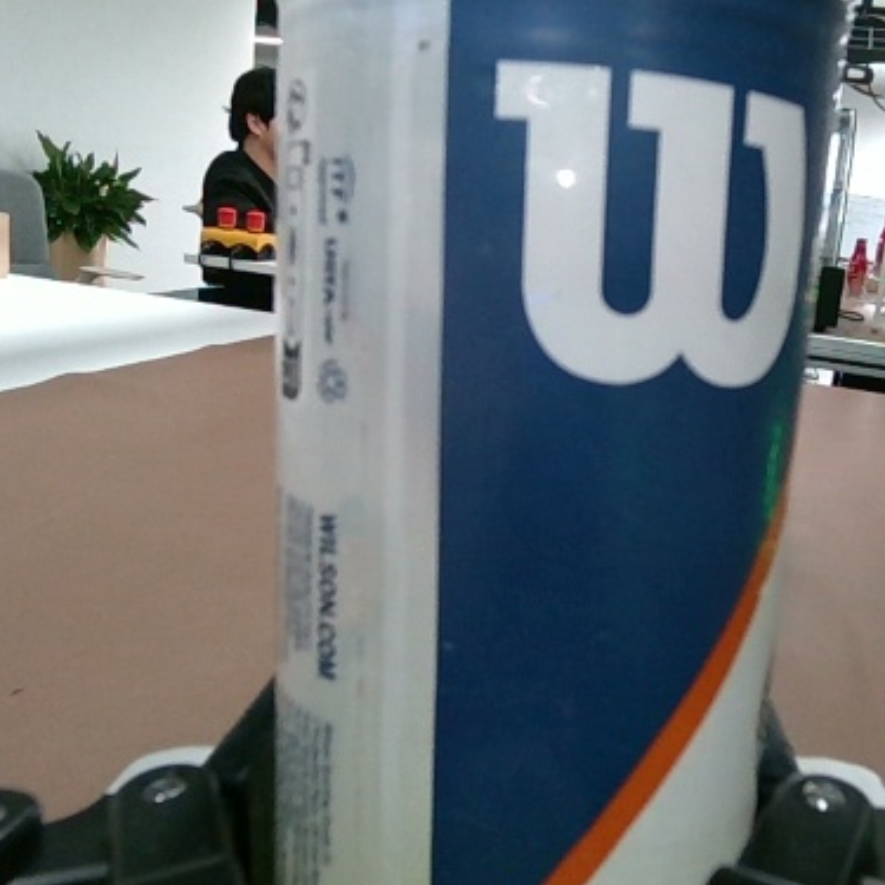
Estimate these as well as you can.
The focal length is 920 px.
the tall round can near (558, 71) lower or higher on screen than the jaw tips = higher
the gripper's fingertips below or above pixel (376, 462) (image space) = below
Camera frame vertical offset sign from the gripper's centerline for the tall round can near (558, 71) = up
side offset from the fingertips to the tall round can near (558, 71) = 0.9 cm to the right
